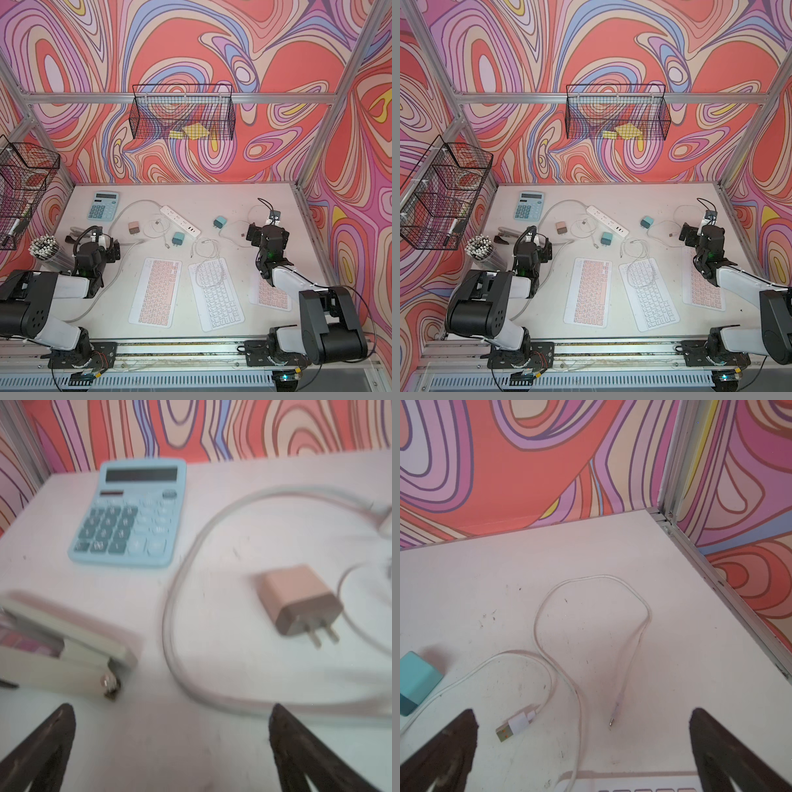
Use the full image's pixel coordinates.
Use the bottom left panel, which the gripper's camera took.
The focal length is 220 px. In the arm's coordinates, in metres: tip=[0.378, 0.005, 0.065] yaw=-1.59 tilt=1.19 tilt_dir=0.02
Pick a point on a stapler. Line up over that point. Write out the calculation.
Stapler: at (43, 647)
Going straight down, the gripper lands at: (176, 740)
Offset right in the image ~ -0.092 m
Offset up in the image ~ 0.050 m
Image right, in the arm's axes = (cos(yaw), sin(yaw)) = (cos(-1.59), sin(-1.59)) = (-0.019, -1.000)
Image up, in the arm's axes = (-sin(yaw), cos(yaw)) = (1.000, -0.019)
Move = offset right * image right + offset up * image up = -0.092 * (-0.019, -1.000) + 0.050 * (1.000, -0.019) = (0.052, 0.091) m
Target = tip + move = (0.378, 0.005) + (0.052, 0.091) = (0.430, 0.096) m
Distance to move = sqrt(0.052**2 + 0.091**2) = 0.105 m
Lined up before the move (within 0.02 m)? 0.105 >= 0.02, so no
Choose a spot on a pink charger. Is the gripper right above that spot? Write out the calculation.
Pink charger: at (299, 600)
Going straight down, the gripper lands at: (176, 740)
Offset right in the image ~ 0.094 m
Offset up in the image ~ 0.078 m
Image right, in the arm's axes = (cos(yaw), sin(yaw)) = (cos(-1.59), sin(-1.59)) = (-0.019, -1.000)
Image up, in the arm's axes = (-sin(yaw), cos(yaw)) = (1.000, -0.019)
Move = offset right * image right + offset up * image up = 0.094 * (-0.019, -1.000) + 0.078 * (1.000, -0.019) = (0.076, -0.095) m
Target = tip + move = (0.378, 0.005) + (0.076, -0.095) = (0.454, -0.090) m
Distance to move = sqrt(0.076**2 + (-0.095)**2) = 0.122 m
Lined up (within 0.02 m)? 0.122 >= 0.02, so no
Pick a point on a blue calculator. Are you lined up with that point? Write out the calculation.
Blue calculator: at (128, 513)
Going straight down, the gripper lands at: (176, 740)
Offset right in the image ~ -0.049 m
Offset up in the image ~ 0.208 m
Image right, in the arm's axes = (cos(yaw), sin(yaw)) = (cos(-1.59), sin(-1.59)) = (-0.019, -1.000)
Image up, in the arm's axes = (-sin(yaw), cos(yaw)) = (1.000, -0.019)
Move = offset right * image right + offset up * image up = -0.049 * (-0.019, -1.000) + 0.208 * (1.000, -0.019) = (0.209, 0.045) m
Target = tip + move = (0.378, 0.005) + (0.209, 0.045) = (0.587, 0.050) m
Distance to move = sqrt(0.209**2 + 0.045**2) = 0.214 m
Lined up (within 0.02 m)? 0.214 >= 0.02, so no
